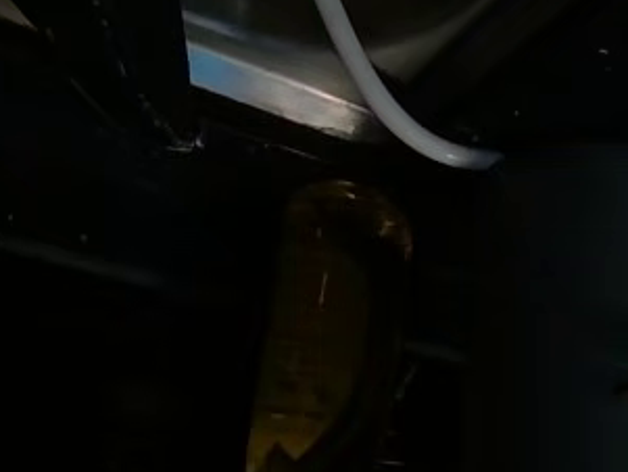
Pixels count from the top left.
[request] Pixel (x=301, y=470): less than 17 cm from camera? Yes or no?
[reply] No
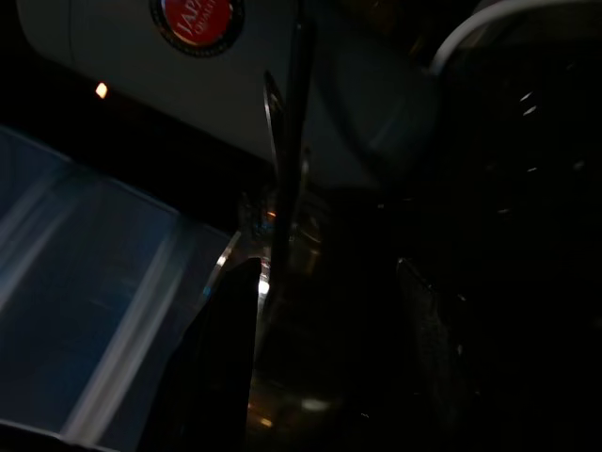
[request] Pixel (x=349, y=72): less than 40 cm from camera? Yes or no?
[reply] Yes
